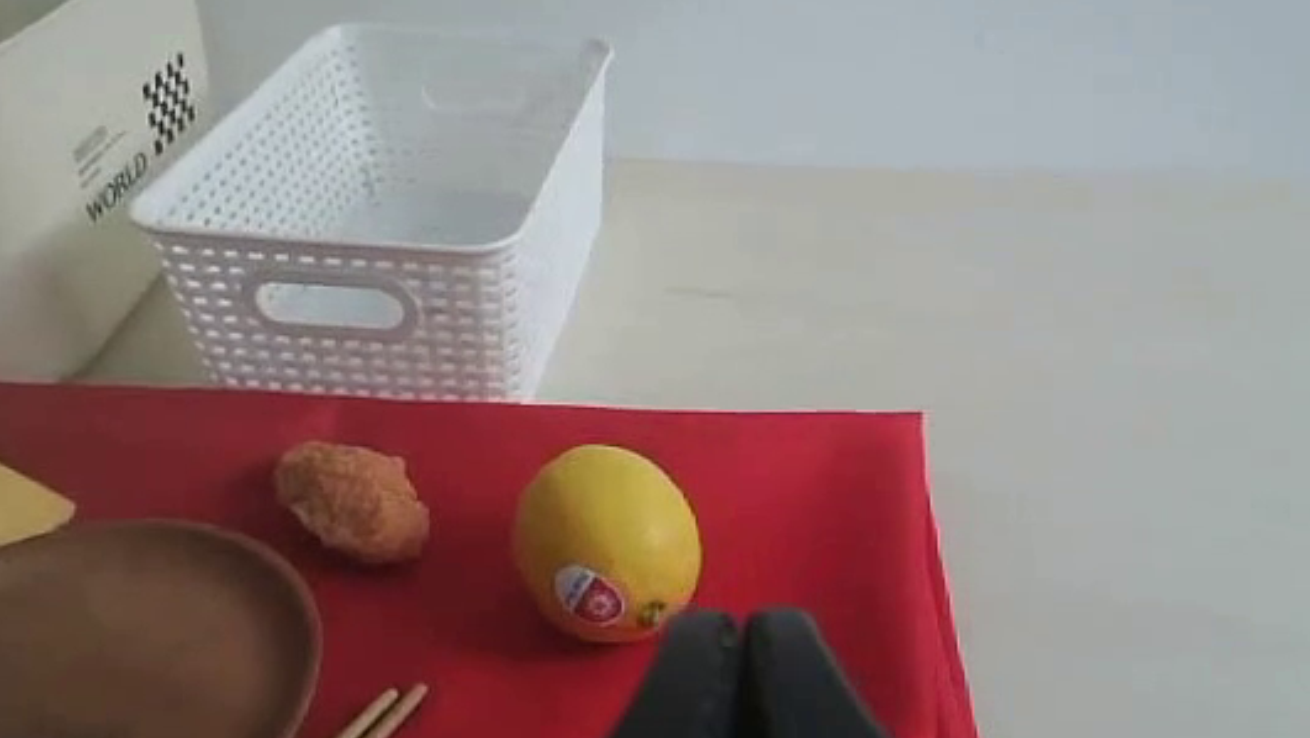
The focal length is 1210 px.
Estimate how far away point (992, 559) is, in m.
0.432
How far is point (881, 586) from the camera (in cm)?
39.4
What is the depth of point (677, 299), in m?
0.568
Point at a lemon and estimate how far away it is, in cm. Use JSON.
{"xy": [608, 539], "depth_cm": 36.4}
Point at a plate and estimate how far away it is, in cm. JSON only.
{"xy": [97, 714], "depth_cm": 35.8}
